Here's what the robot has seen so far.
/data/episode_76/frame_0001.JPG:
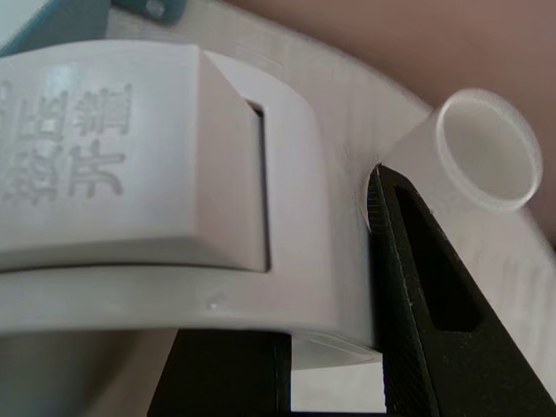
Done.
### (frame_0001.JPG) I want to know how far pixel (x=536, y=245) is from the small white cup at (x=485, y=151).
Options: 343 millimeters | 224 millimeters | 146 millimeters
146 millimeters

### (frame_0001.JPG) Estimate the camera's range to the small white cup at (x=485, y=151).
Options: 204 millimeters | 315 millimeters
315 millimeters

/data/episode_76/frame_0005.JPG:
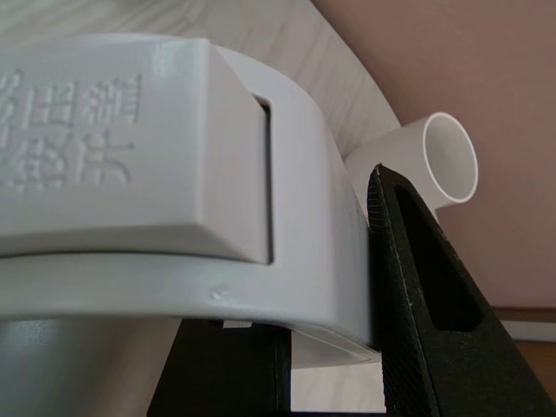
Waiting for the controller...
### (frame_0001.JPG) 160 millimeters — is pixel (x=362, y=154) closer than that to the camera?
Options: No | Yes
No

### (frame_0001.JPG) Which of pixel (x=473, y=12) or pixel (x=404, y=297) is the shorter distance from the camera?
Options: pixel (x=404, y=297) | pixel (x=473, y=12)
pixel (x=404, y=297)

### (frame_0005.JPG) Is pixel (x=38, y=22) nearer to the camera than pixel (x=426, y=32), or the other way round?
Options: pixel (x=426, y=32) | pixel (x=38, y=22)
pixel (x=38, y=22)

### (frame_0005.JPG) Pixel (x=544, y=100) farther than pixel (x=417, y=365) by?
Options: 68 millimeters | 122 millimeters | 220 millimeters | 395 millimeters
395 millimeters

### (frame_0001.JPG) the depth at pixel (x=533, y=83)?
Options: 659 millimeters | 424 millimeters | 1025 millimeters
424 millimeters

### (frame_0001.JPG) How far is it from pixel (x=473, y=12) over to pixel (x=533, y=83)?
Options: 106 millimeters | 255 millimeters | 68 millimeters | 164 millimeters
106 millimeters

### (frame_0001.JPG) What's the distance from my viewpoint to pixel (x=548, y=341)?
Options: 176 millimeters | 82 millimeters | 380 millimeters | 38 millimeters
380 millimeters

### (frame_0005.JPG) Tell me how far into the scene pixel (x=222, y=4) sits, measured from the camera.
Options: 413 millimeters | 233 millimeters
413 millimeters

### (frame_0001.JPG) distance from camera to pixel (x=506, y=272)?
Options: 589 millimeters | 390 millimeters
390 millimeters

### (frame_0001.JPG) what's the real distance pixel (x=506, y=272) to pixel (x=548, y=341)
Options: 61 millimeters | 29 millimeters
61 millimeters

